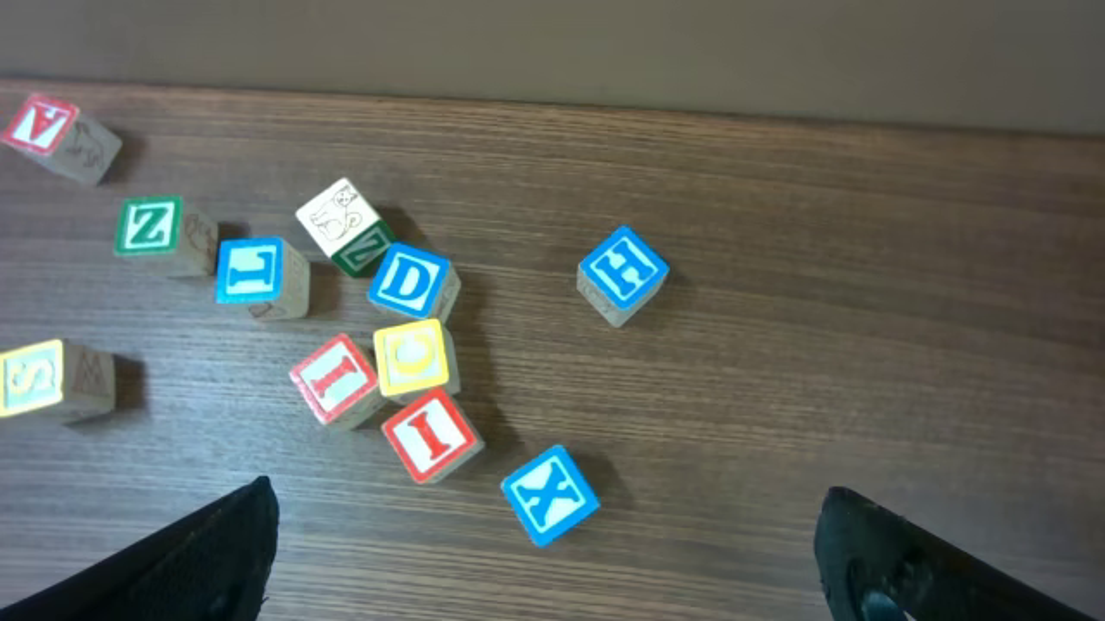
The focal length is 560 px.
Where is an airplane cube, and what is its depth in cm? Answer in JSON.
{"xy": [56, 135], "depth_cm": 27.8}
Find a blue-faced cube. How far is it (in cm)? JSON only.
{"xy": [549, 497], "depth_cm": 22.2}
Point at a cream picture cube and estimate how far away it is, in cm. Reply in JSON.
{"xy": [59, 373], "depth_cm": 24.1}
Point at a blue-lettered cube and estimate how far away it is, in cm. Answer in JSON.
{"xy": [416, 283], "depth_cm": 25.0}
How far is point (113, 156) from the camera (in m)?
0.307
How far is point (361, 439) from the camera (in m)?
0.260
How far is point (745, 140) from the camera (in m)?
0.301
